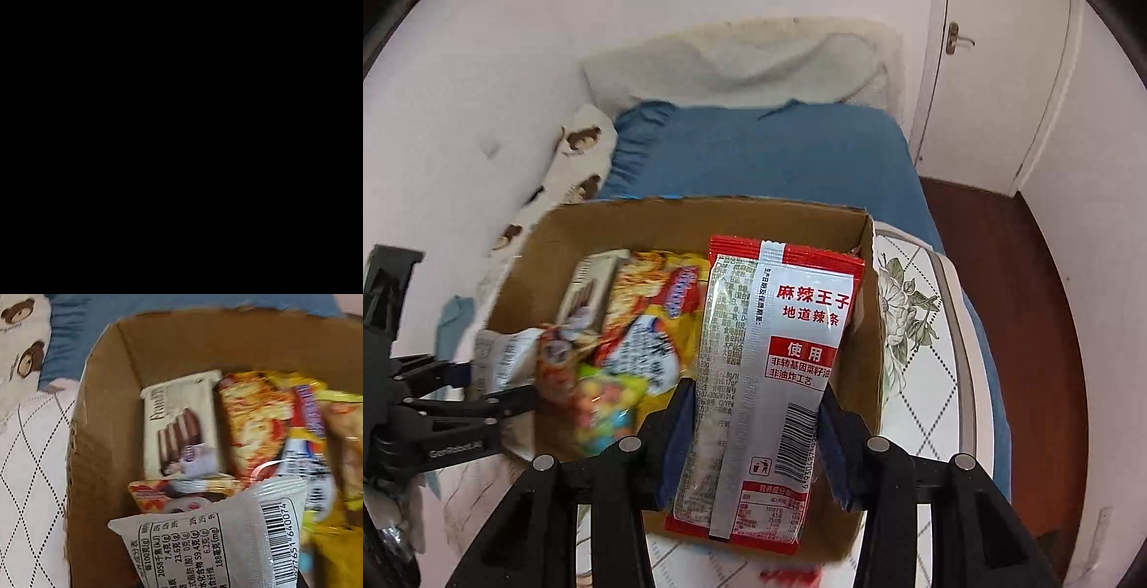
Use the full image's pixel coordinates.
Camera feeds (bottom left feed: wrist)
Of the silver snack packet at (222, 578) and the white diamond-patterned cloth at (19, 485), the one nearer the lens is the silver snack packet.
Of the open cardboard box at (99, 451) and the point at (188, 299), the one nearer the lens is the open cardboard box at (99, 451).
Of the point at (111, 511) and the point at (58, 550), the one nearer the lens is the point at (111, 511).
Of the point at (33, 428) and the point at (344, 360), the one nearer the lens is the point at (344, 360).
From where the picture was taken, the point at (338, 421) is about 0.215 m away.
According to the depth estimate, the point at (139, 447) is 0.234 m from the camera.
